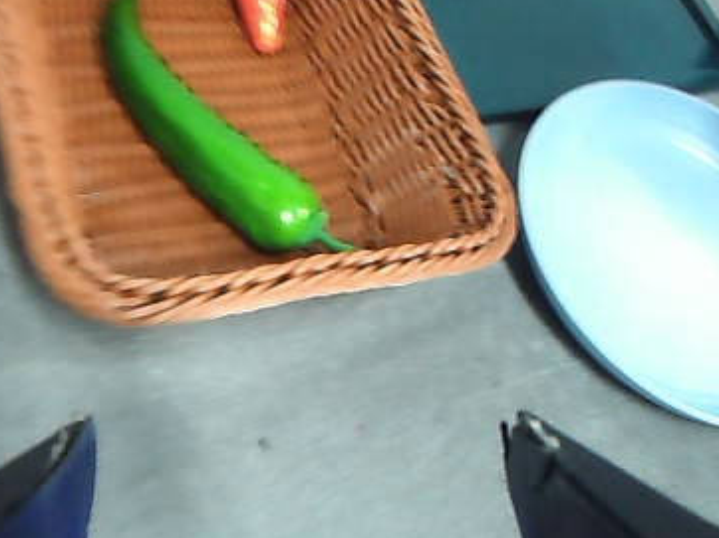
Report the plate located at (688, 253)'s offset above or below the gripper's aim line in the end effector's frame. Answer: down: 91 millimetres
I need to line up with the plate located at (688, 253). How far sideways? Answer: right: 203 millimetres
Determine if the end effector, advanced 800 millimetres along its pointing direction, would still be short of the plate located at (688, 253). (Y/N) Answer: N
